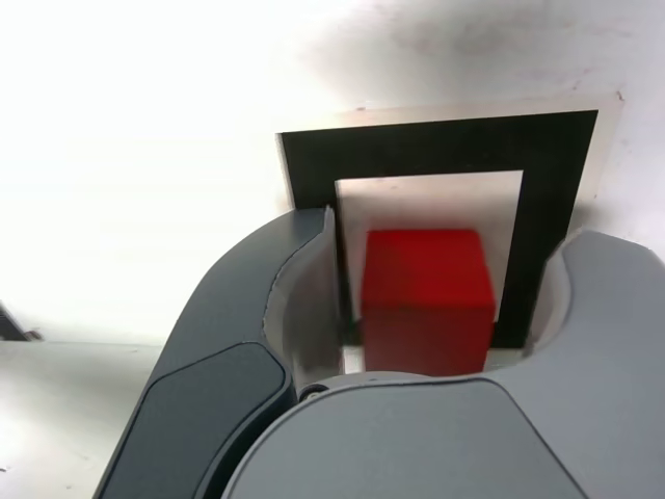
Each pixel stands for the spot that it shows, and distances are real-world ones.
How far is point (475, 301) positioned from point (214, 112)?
102 mm

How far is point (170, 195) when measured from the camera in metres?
0.16

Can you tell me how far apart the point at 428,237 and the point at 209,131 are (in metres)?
0.09

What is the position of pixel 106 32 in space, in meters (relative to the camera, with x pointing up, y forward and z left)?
(0.067, 0.123, 0.068)

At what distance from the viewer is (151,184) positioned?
6.08 inches

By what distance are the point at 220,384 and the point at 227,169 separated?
9.5 centimetres

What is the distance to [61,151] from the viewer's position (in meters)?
0.15

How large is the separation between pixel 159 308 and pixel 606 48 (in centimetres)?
19.9

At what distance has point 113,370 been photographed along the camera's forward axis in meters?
0.24

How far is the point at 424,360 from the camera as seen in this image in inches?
5.10

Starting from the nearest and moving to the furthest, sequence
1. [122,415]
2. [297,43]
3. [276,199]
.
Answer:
1. [297,43]
2. [276,199]
3. [122,415]

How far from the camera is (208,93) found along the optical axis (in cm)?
13.0

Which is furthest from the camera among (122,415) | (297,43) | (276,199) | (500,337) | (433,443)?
(122,415)

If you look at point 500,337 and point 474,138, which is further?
point 500,337

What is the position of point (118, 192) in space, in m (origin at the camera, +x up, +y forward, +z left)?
(0.023, 0.159, 0.083)

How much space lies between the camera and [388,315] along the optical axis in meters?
0.12

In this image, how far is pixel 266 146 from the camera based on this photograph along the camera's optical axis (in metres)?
0.14

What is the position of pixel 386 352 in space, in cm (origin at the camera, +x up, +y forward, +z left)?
(-3.3, 13.0, -1.8)

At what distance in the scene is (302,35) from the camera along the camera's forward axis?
116mm

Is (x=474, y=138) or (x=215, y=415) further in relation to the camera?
(x=474, y=138)

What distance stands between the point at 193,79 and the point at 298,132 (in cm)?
3.7

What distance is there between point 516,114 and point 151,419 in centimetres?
12.3
